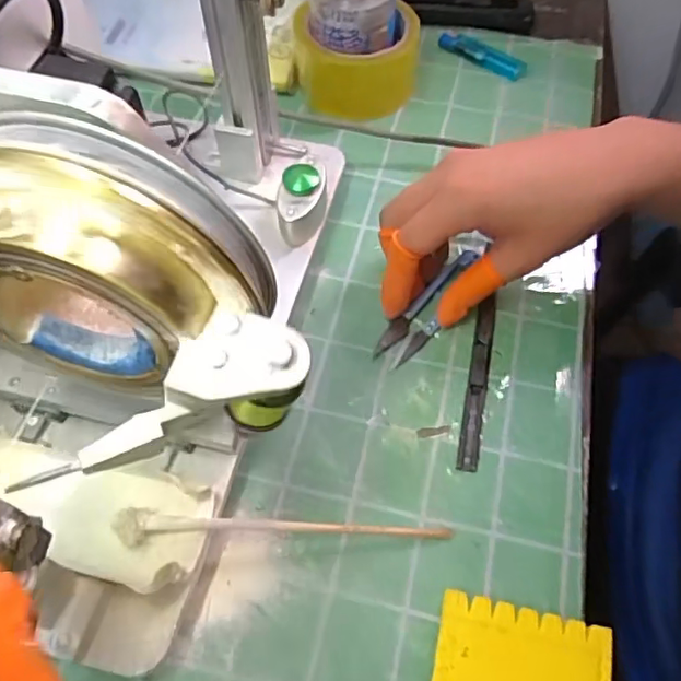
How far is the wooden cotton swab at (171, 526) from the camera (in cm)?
31.8
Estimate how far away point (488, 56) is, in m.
0.54
